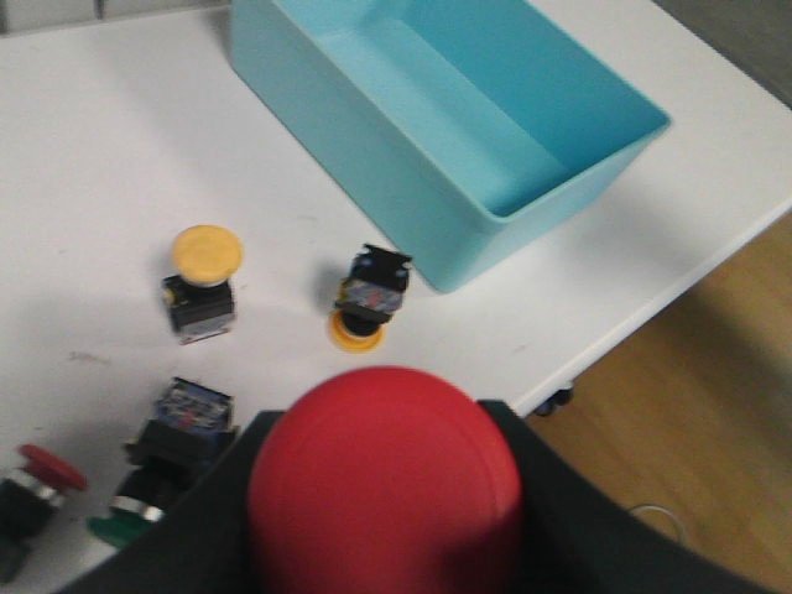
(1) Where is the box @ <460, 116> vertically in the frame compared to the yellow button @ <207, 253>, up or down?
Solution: Up
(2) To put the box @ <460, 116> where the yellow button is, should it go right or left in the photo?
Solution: Left
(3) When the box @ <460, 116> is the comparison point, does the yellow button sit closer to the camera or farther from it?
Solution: Closer
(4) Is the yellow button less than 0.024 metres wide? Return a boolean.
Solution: False
